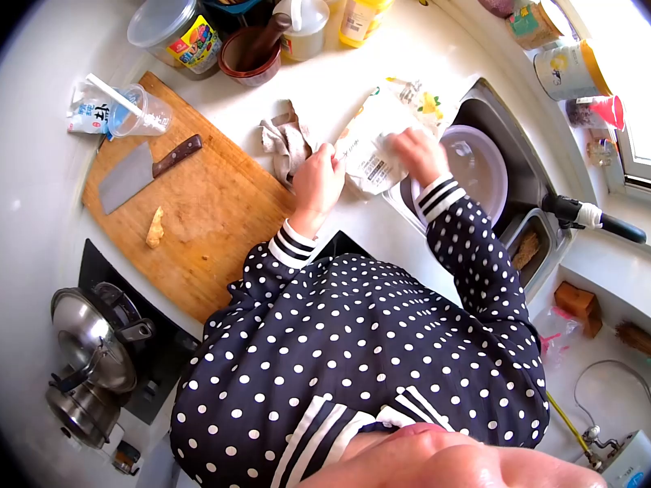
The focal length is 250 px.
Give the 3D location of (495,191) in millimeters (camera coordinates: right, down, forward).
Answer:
(522, -165, 628)

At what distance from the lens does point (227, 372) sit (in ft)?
0.648

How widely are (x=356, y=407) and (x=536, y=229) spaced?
840 mm

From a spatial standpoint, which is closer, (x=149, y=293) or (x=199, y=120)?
(x=199, y=120)

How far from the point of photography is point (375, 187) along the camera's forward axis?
0.412 m

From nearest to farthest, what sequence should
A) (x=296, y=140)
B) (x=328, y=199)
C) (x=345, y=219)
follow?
(x=328, y=199) → (x=296, y=140) → (x=345, y=219)

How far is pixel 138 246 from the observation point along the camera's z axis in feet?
1.407

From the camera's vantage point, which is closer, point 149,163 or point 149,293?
point 149,163

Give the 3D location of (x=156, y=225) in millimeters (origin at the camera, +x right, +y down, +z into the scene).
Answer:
(-326, -37, 399)

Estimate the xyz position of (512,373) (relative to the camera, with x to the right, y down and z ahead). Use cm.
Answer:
(18.2, 12.7, 16.8)

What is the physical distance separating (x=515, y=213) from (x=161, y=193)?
3.165 ft

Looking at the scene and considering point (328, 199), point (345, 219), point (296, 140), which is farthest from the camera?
point (345, 219)

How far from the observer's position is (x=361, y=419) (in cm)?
14.5

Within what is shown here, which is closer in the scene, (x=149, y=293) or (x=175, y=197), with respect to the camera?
(x=175, y=197)

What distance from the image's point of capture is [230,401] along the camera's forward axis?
16.7 cm

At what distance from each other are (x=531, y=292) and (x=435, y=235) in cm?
57.0

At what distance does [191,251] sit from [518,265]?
3.036 ft

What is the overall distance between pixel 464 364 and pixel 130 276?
71.2cm

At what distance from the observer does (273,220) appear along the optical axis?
0.437 m

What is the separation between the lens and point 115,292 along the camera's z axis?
0.468 metres

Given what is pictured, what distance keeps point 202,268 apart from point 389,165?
15.91 inches

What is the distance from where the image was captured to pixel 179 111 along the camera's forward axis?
0.357 m

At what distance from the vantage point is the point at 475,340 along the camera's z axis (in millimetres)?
241
